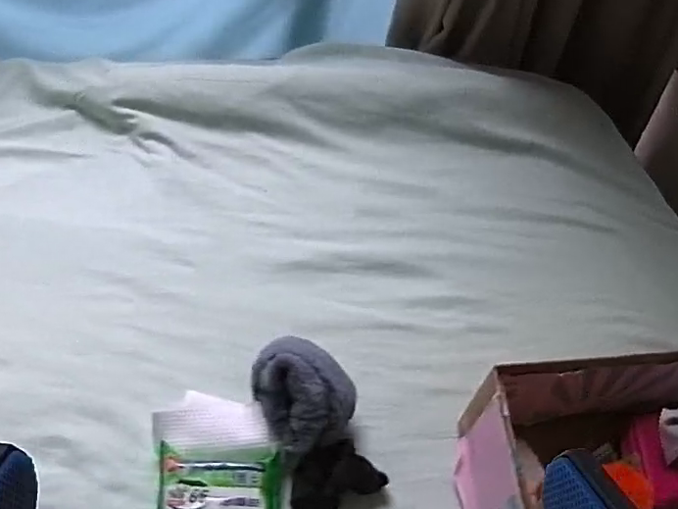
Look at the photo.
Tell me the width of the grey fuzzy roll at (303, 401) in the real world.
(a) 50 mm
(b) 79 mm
b
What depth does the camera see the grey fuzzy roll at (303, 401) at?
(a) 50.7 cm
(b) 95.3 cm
a
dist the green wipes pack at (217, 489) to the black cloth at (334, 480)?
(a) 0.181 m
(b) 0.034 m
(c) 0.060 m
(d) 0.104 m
d
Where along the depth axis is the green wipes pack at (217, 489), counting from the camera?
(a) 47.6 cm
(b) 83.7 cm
a
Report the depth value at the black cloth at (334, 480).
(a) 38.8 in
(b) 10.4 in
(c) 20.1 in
c
